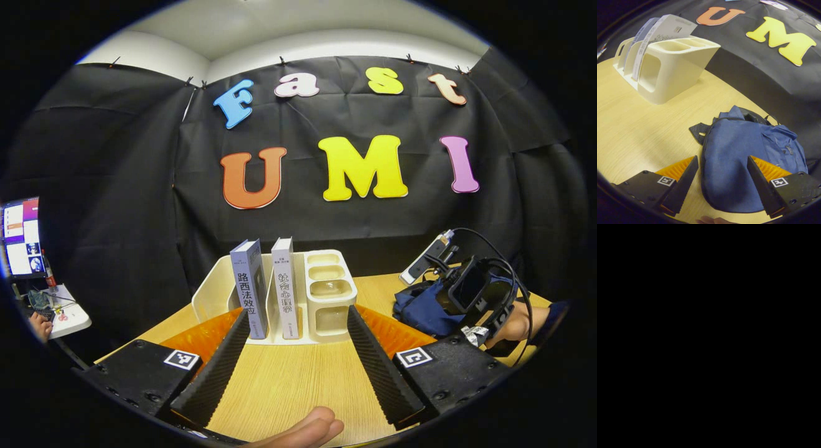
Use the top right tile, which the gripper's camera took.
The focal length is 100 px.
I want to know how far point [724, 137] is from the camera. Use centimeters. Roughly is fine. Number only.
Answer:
20
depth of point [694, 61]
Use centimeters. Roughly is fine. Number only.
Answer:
23
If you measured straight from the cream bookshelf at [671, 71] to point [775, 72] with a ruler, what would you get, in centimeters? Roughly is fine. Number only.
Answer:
51
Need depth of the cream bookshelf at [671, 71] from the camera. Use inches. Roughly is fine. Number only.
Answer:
7
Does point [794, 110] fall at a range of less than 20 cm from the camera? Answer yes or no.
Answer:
No.
